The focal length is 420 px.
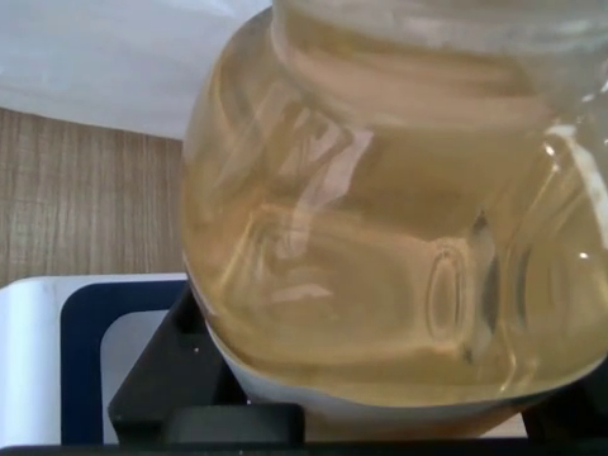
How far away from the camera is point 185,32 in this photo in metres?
0.212

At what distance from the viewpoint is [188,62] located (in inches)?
8.68

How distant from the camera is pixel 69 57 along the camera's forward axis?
0.196 metres

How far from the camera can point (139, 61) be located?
0.695 ft

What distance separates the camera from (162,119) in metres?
0.233

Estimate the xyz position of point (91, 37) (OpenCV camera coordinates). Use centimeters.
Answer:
(-9.8, -8.8, 19.5)

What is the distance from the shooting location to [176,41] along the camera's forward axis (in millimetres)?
213

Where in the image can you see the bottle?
(436, 217)

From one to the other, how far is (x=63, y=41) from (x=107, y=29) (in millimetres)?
19

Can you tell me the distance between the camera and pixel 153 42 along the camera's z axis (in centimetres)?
20.9

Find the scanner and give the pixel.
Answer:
[42, 367]

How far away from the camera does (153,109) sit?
228mm

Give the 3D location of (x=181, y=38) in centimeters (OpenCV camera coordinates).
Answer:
(-6.2, -9.7, 21.2)
